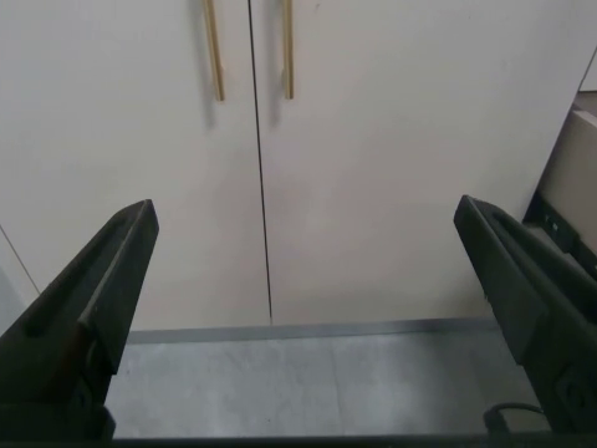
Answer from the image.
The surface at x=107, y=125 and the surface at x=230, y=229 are 22.2cm apart.
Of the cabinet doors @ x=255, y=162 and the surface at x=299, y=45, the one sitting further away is the cabinet doors @ x=255, y=162.
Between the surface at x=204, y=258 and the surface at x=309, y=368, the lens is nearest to the surface at x=204, y=258.
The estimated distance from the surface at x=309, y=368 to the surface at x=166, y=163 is 49.7cm.
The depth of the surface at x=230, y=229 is 61.2cm.
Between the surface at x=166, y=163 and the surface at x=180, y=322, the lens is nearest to the surface at x=166, y=163.
